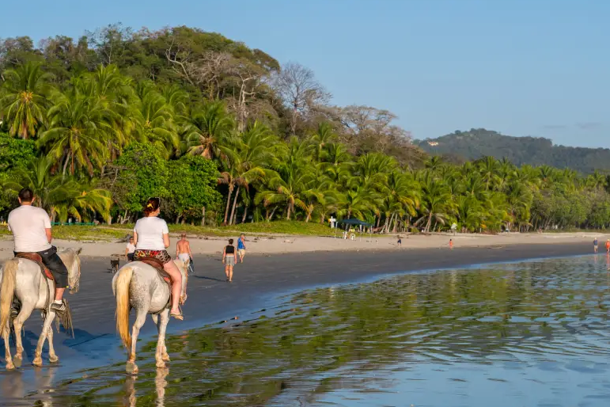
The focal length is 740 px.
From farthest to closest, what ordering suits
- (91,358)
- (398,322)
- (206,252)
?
(206,252) → (398,322) → (91,358)

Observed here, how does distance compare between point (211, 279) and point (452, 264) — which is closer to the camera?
point (211, 279)

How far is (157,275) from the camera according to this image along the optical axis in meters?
10.3

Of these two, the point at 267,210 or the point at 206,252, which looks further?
the point at 267,210

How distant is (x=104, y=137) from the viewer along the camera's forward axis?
5519cm

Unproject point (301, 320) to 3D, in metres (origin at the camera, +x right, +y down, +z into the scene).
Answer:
(-0.09, 2.56, 16.32)

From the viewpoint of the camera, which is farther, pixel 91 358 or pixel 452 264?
pixel 452 264

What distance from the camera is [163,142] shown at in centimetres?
6744

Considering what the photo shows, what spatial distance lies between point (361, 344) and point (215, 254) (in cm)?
2459

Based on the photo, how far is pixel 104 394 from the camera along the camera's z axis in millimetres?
8749

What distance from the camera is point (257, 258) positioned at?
3665cm

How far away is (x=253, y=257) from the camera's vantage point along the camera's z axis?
3702cm

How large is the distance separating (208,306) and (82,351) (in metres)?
6.93

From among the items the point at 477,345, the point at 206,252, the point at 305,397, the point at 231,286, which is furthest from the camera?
the point at 206,252

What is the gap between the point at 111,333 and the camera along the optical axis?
44.7 feet

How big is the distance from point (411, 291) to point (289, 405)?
15.9 m

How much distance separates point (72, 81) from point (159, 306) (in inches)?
2209

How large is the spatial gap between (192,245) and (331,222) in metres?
32.2

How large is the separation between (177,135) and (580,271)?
40093 millimetres

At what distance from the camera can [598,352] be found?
12.6 meters

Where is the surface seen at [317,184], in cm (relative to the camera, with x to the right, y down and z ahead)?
(127, -187, 7510)

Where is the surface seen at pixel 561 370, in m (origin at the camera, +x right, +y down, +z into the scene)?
(3.78, 2.46, 10.98)

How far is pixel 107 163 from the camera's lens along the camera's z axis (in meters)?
61.0
